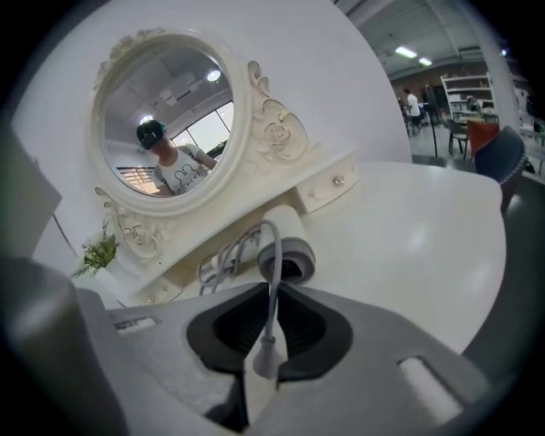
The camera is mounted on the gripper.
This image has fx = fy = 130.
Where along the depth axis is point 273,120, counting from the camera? approximately 294 millimetres
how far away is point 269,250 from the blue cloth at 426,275 not in this picture
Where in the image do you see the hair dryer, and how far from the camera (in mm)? 288,247, 130 millimetres
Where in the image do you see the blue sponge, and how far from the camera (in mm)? not in this picture
